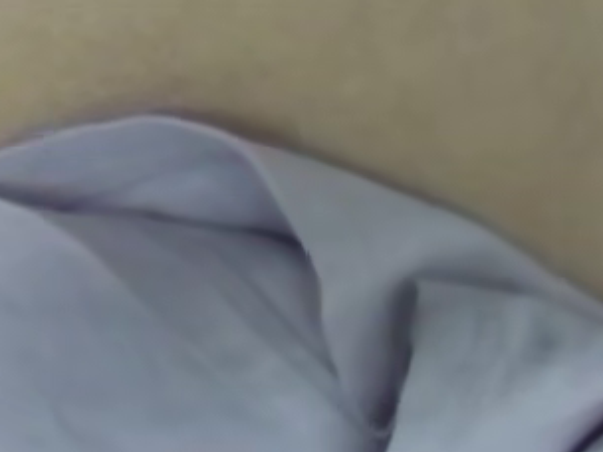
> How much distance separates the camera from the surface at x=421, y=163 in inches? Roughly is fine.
6
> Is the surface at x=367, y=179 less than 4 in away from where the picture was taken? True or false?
False.
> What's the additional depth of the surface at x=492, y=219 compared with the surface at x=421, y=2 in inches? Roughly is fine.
1
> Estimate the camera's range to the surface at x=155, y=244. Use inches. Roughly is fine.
6
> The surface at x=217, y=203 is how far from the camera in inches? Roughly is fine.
6
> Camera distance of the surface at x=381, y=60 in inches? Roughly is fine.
5
